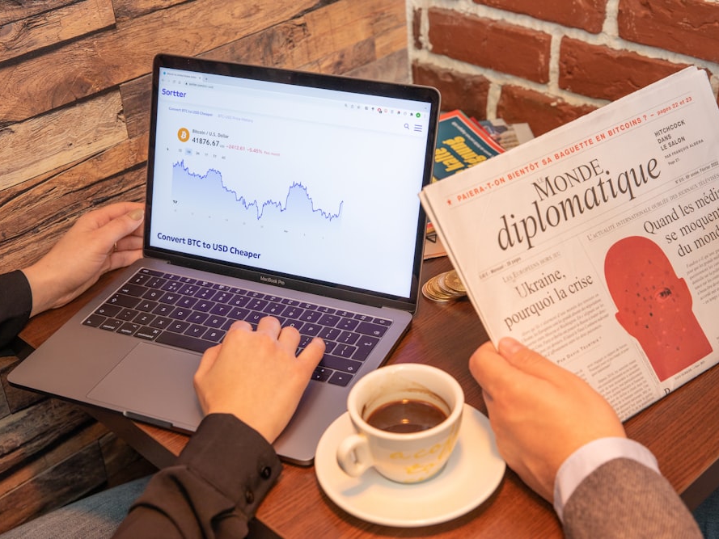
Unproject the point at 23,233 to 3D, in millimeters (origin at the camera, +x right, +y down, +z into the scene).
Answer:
(-461, -50, 1025)

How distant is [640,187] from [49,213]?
777 millimetres

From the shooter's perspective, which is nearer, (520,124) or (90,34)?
(90,34)

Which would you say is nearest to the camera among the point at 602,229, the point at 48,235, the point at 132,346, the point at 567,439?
the point at 567,439

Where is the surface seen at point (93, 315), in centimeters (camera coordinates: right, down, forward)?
(-34, 6, 95)

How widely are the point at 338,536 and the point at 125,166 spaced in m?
0.70

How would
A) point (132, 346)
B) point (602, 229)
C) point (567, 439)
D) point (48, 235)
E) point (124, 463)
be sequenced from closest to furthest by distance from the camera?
1. point (567, 439)
2. point (602, 229)
3. point (132, 346)
4. point (48, 235)
5. point (124, 463)

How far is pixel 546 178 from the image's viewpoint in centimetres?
71

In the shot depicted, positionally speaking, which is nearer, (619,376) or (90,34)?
(619,376)

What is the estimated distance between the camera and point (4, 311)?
3.06ft

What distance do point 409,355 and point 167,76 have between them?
1.57 feet

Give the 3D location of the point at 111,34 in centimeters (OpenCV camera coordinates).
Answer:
(-35, -33, 104)

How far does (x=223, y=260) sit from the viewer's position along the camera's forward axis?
0.98m

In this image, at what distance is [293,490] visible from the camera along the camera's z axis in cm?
69

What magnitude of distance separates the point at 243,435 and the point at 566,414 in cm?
29

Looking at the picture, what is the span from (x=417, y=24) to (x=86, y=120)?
0.66 m

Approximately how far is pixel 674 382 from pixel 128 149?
0.81 m

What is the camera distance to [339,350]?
83 centimetres

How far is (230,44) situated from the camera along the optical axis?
119cm

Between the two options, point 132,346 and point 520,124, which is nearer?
point 132,346

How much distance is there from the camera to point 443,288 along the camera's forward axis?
94 centimetres

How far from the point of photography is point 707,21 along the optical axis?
1017mm

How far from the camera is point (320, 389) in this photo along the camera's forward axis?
2.58 ft
